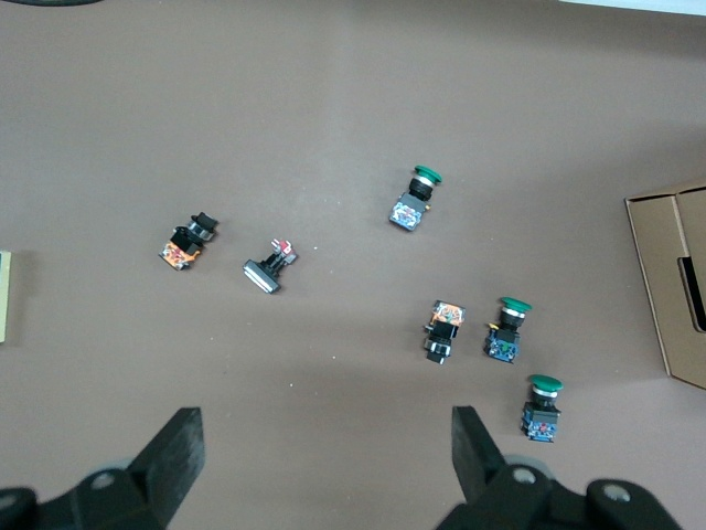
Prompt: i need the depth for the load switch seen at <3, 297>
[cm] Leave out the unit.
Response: 54.0

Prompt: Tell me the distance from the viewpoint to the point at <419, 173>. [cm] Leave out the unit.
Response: 53.0

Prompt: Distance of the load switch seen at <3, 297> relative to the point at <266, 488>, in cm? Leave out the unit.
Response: 41.8

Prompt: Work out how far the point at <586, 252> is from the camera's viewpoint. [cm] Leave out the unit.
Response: 54.9

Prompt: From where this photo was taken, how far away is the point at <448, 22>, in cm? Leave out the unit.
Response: 54.2

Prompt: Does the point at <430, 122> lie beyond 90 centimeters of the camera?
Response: No.

